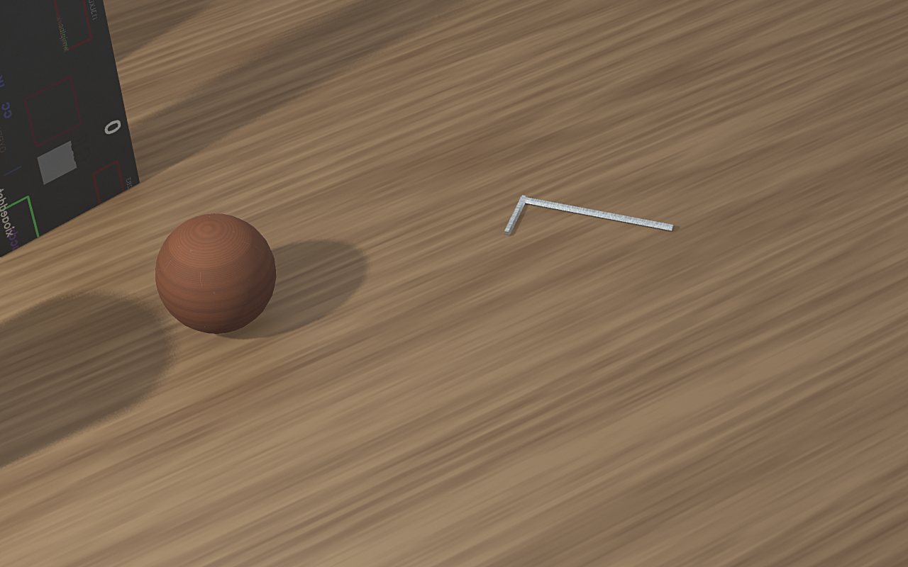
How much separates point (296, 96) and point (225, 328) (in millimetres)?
204

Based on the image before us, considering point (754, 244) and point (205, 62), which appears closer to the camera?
point (754, 244)

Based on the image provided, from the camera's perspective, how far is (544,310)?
2.834ft

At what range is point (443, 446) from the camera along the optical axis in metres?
0.801

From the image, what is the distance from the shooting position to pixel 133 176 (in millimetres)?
941

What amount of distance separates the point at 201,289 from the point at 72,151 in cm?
13.1

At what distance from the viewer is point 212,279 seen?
2.695ft

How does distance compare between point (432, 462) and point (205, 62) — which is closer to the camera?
point (432, 462)

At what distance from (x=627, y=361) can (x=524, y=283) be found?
0.073m

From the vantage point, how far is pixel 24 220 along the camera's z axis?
905mm

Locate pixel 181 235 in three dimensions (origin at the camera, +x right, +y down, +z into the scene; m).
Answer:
(-0.126, -0.022, 0.832)

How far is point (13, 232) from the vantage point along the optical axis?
0.904 metres

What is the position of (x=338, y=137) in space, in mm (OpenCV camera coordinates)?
(-62, -79, 970)

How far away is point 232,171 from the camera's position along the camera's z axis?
952mm

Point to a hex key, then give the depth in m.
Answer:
(583, 212), 0.913 m

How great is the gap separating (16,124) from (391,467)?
0.256 meters

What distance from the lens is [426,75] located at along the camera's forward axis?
1009 millimetres

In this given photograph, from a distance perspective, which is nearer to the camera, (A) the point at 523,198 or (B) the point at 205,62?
(A) the point at 523,198
